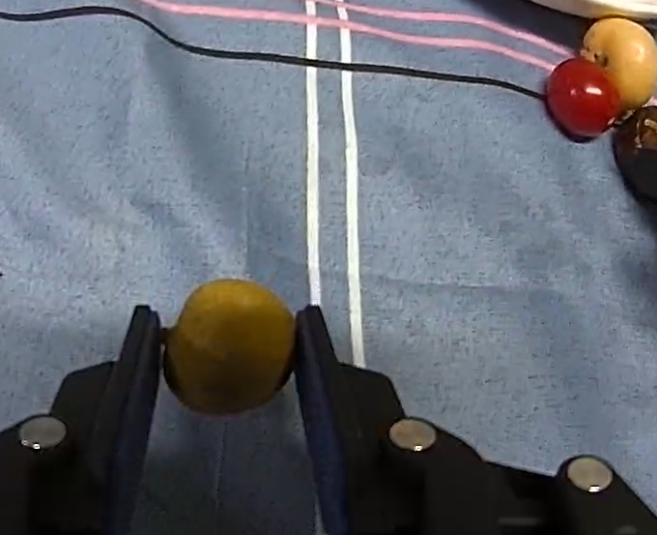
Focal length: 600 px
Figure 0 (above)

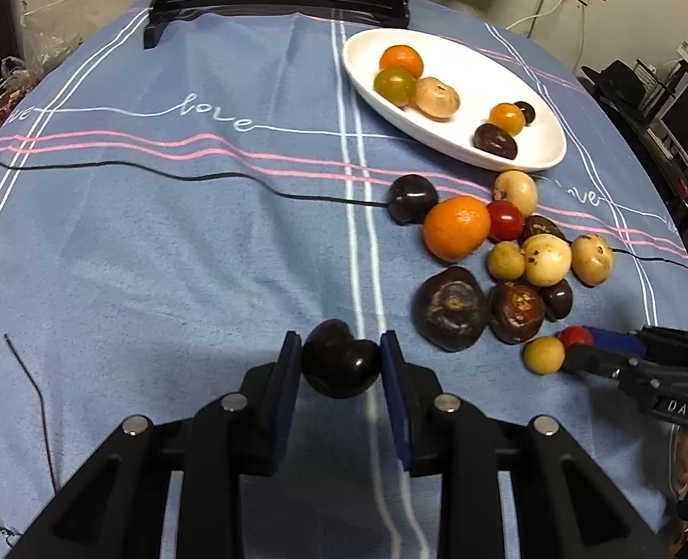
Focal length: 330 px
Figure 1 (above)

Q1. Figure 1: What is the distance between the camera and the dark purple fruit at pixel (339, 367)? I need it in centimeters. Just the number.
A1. 11.6

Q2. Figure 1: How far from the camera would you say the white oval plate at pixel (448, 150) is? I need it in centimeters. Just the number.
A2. 23.9

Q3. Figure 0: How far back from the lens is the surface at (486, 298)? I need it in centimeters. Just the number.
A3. 19.7

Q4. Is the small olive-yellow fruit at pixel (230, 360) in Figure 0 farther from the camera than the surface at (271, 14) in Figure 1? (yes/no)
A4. no

